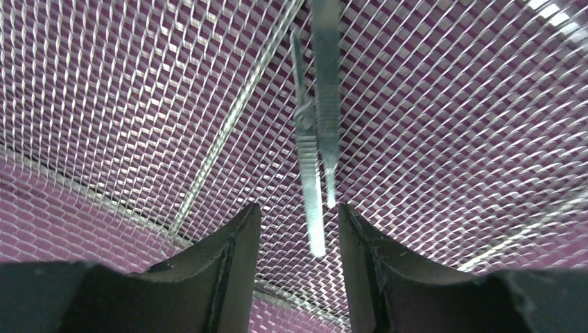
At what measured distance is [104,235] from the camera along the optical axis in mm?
216

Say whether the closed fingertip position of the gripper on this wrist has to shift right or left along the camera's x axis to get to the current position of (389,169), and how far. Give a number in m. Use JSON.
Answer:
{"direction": "right", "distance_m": 0.045}

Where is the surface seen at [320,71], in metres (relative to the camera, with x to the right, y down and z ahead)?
(0.009, -0.040, 0.128)

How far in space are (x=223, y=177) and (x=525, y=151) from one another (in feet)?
0.49

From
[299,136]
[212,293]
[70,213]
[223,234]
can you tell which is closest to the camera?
[212,293]

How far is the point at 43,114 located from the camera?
0.17m

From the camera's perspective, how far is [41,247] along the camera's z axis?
9.44 inches

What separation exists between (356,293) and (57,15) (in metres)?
0.17

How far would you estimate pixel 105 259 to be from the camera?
0.774 ft

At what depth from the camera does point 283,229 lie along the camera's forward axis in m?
0.18

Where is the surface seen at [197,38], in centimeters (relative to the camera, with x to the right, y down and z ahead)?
(-4.4, -5.6, 12.9)

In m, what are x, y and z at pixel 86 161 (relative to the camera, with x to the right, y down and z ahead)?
(-0.129, -0.003, 0.180)

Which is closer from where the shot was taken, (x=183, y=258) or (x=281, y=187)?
(x=183, y=258)

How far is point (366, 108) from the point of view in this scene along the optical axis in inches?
5.29

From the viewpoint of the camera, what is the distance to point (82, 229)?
21.7cm

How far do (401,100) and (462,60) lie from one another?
0.03 meters

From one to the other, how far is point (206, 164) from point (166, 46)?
6.3cm

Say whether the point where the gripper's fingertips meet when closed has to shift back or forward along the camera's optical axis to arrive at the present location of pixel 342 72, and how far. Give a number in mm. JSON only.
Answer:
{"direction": "back", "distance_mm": 22}

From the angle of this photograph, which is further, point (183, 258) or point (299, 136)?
point (299, 136)

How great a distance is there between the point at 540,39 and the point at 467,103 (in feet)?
0.10

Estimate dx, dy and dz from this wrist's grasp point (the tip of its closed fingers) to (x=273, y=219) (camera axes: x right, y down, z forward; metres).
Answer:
(-0.015, 0.013, 0.032)

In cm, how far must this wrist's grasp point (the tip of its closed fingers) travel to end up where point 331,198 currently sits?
2.4

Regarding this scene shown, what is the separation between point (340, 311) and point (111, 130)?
195mm

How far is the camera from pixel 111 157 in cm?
17.5

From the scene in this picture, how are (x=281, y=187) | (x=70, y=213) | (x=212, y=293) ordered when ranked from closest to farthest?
(x=212, y=293), (x=281, y=187), (x=70, y=213)

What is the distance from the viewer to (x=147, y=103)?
0.15m

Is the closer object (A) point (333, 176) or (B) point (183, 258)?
(B) point (183, 258)
